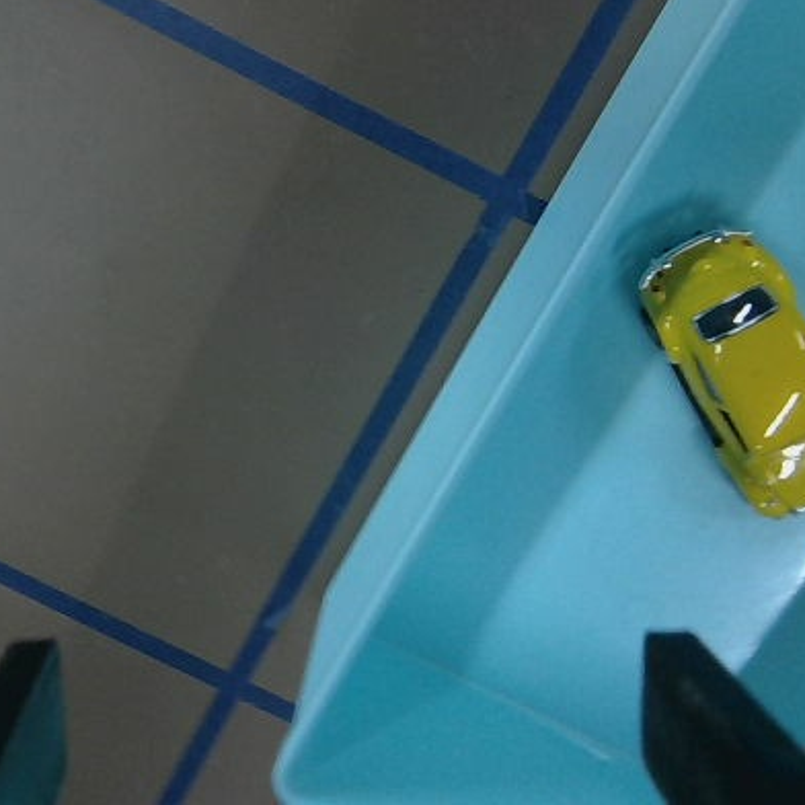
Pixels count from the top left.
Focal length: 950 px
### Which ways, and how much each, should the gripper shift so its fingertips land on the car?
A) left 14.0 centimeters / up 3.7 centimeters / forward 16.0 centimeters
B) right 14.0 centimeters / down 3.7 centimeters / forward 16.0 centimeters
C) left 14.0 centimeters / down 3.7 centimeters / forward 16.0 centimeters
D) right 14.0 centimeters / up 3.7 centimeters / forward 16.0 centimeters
D) right 14.0 centimeters / up 3.7 centimeters / forward 16.0 centimeters

